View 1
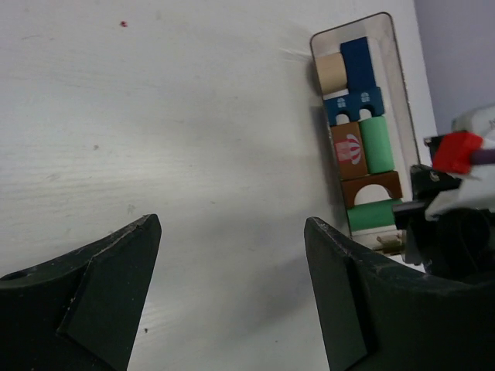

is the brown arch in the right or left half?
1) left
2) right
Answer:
2) right
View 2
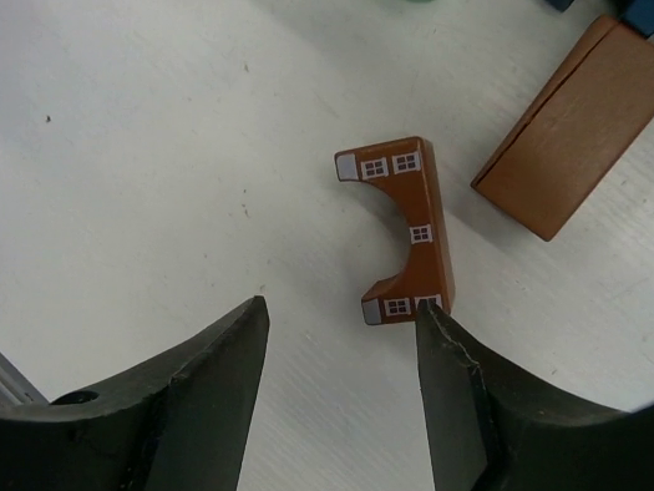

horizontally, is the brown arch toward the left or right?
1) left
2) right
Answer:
2) right
